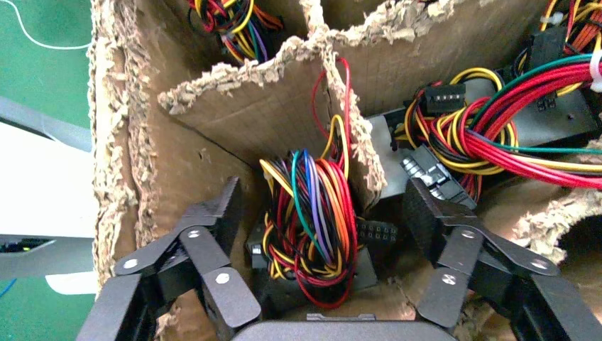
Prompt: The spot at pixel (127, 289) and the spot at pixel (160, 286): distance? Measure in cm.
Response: Approximately 1.4cm.

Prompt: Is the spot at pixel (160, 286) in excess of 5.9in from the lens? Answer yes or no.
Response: No.

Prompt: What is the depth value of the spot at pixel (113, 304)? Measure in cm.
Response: Approximately 7.8cm.

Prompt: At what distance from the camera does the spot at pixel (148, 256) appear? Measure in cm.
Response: Approximately 9.6cm.

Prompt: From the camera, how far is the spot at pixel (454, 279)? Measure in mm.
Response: Approximately 83mm.

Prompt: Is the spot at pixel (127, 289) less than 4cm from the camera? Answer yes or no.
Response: No.

